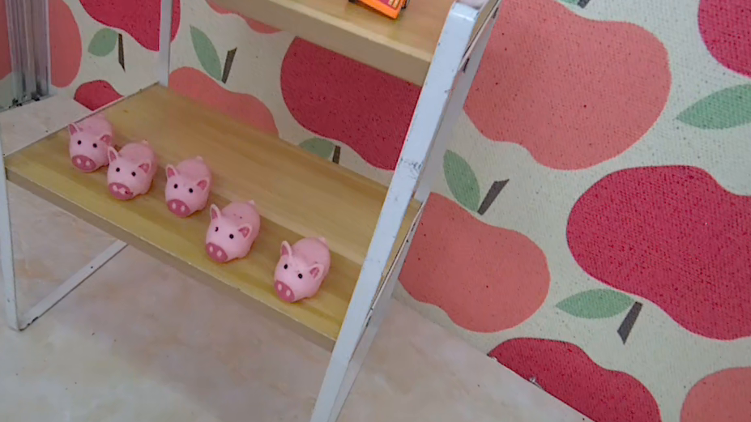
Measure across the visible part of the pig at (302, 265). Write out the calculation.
Real size ≈ 3.8 cm
Edges: (302, 239), (302, 299)
Size in pixels = 299 - 239 = 60 px
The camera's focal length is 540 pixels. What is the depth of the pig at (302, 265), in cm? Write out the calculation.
Depth = focal length × real size / size in pixels = 540 × 3.8 / 60 = 34.2 cm
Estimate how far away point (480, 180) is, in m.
0.56
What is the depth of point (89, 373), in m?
0.47
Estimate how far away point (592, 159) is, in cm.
50.1
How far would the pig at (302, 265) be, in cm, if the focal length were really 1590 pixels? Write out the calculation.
Depth = focal length × real size / size in pixels = 1590 × 3.8 / 60 = 100.7 cm
